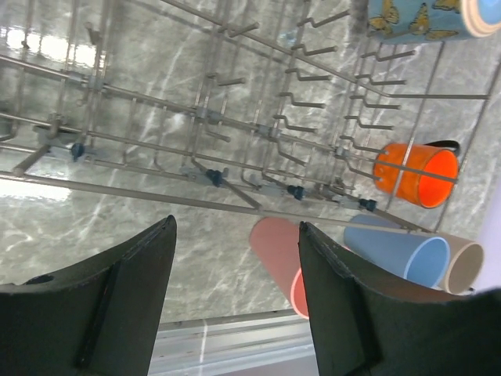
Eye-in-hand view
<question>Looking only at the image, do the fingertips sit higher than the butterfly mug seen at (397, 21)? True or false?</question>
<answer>False.</answer>
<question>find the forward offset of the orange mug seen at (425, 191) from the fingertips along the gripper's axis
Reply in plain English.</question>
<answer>Roughly 220mm.</answer>
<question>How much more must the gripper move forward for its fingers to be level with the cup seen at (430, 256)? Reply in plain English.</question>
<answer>I'd say 126mm.</answer>
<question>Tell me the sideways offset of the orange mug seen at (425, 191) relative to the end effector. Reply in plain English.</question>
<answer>Estimate: 275mm to the right.</answer>
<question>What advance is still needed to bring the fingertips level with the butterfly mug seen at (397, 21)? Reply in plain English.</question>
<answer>About 268mm.</answer>
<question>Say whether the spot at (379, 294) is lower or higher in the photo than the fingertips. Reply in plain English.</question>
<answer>In the photo, the spot at (379, 294) appears lower than the fingertips.</answer>
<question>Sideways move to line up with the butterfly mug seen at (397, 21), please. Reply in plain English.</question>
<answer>161mm to the right, roughly.</answer>
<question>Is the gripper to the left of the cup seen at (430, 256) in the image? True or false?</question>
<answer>True</answer>
